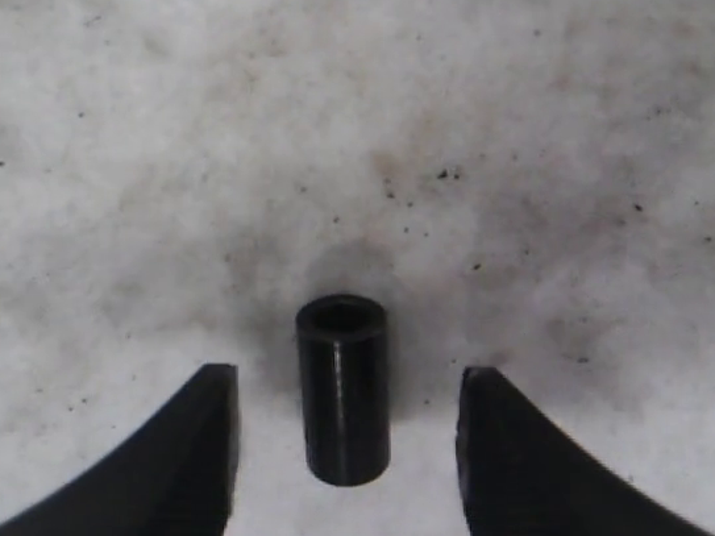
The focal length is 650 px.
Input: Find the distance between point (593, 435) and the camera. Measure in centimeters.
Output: 15.2 cm.
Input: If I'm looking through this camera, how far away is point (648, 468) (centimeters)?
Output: 15.7 cm.
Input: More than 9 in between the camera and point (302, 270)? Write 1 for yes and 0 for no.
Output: 0
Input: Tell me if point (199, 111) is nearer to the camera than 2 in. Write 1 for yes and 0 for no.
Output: 0
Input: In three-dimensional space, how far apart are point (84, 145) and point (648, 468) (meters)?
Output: 0.141 m.
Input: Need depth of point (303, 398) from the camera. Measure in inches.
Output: 5.2 in.
